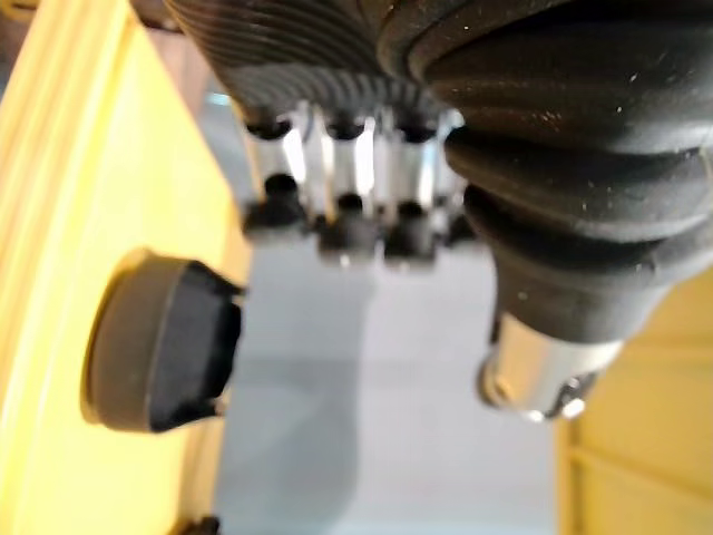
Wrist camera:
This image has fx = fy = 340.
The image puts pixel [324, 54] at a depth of 0.083 metres.
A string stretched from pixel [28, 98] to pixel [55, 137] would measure 0.034 metres.
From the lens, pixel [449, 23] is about 0.058 metres away.
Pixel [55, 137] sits 0.193 metres from the camera.
